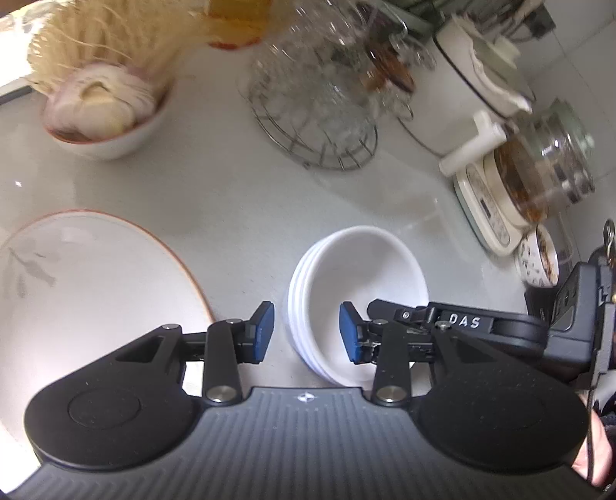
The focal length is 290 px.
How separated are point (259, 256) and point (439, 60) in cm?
34.2

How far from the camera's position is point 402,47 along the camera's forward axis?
9.60 inches

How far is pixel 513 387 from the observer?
0.051 metres

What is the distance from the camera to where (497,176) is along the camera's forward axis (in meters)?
0.385

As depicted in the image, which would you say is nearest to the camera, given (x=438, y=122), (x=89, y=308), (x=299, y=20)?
(x=89, y=308)

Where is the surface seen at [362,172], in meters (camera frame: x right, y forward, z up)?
(0.065, 0.329, 0.080)

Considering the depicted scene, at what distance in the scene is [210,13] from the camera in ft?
0.880

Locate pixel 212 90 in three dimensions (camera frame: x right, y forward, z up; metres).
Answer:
(-0.106, 0.279, 0.168)

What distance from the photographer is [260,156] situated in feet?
0.908

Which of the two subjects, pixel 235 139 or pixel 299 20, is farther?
pixel 235 139

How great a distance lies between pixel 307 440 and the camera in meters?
0.046

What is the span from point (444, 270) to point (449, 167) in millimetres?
146

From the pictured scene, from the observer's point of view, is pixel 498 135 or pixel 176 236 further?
pixel 498 135

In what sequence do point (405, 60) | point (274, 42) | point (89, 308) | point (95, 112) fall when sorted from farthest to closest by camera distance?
point (405, 60) > point (274, 42) > point (89, 308) > point (95, 112)

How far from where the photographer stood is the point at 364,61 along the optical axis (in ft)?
0.645

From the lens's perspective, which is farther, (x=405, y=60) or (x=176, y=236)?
(x=405, y=60)

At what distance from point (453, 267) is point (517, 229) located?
196 millimetres

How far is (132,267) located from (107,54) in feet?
0.542

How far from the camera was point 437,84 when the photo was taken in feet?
1.058

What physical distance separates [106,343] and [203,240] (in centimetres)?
11.6

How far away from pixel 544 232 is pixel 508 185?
177mm

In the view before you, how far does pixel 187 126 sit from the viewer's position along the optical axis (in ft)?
0.827

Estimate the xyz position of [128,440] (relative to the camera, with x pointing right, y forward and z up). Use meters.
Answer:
(-0.035, 0.038, -0.039)
